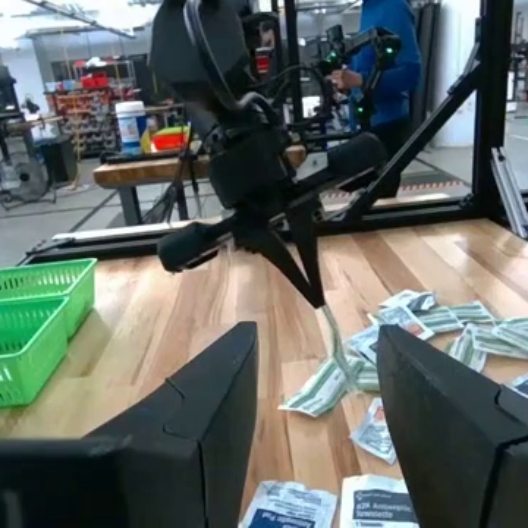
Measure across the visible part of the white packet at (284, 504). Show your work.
Physical size: about 5.3 cm
Edge pixels: (250, 504), (335, 504)
Size in the image = 335 - 250 = 85 px
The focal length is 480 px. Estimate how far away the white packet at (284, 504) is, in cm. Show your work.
Distance from the camera = focal length * physical size / size in the image = 480 * 5.3 / 85 = 29.9 cm
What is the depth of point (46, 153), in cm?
467.3
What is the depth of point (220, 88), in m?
0.302
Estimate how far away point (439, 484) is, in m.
0.076
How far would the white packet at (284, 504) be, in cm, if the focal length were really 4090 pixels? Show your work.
Distance from the camera = focal length * physical size / size in the image = 4090 * 5.3 / 85 = 255.0 cm
